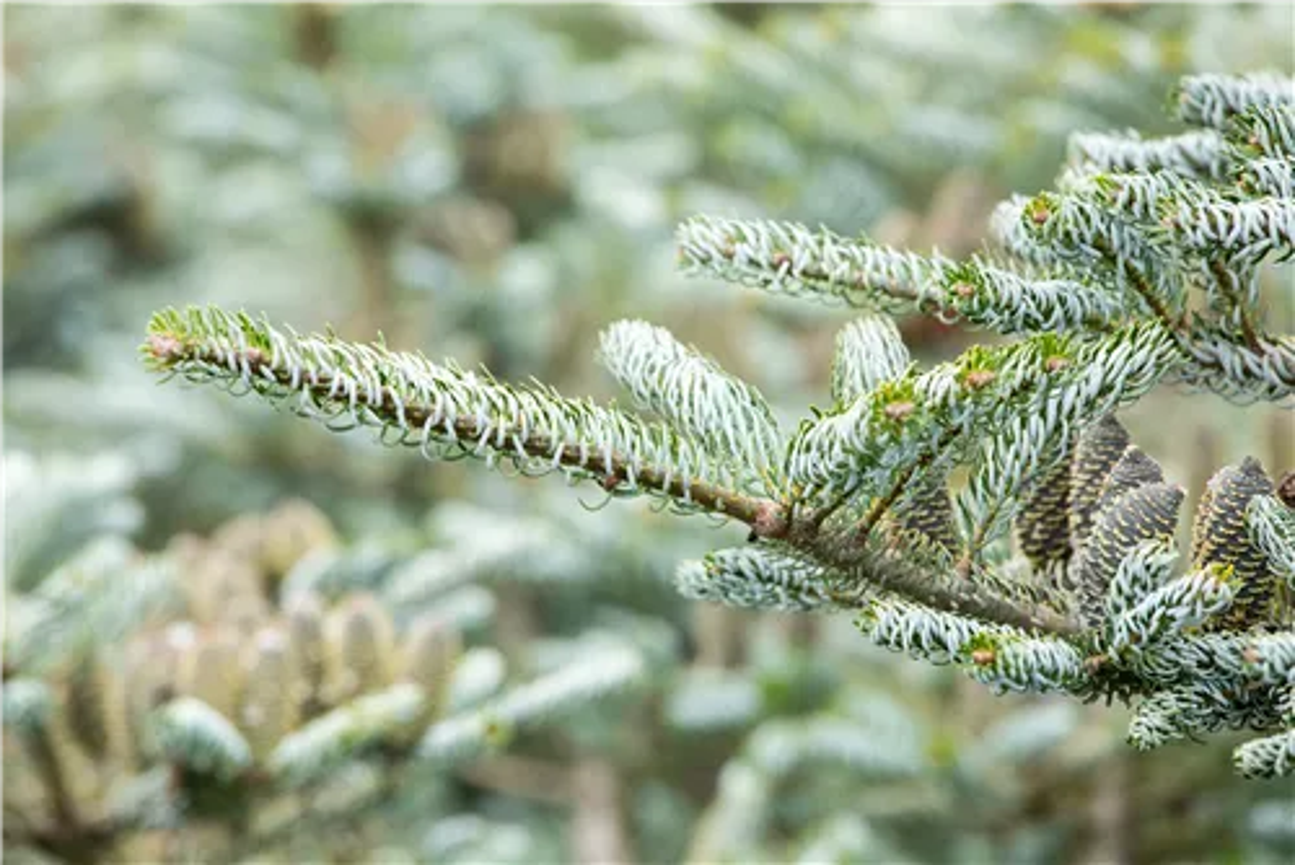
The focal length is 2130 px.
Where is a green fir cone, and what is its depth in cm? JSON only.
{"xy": [1236, 542], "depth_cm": 65.5}
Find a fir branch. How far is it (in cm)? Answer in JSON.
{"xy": [444, 407], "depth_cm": 61.9}
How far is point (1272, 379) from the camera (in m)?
0.683
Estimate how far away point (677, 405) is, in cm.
68.3
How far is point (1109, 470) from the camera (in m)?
0.699
